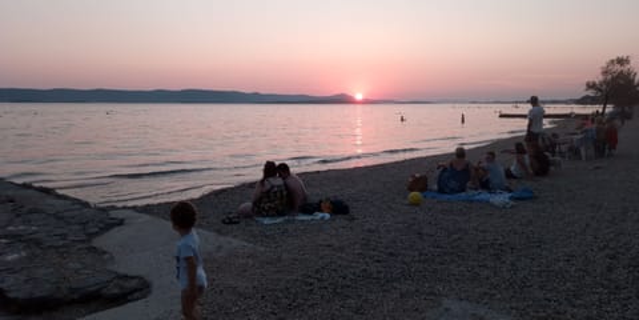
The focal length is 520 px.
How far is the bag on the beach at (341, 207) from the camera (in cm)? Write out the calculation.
Edges: (330, 209), (349, 209)
Real size ≈ 35.2 cm
Size in pixels = 349 - 330 = 19 px
Distance from the camera = focal length × real size / size in pixels = 520 × 35.2 / 19 = 963.4 cm
